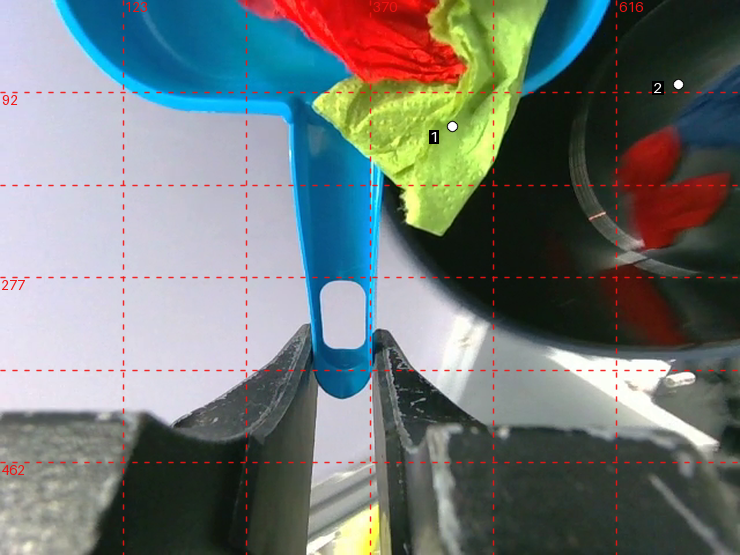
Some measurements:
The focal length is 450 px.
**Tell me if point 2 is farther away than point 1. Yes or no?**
Yes

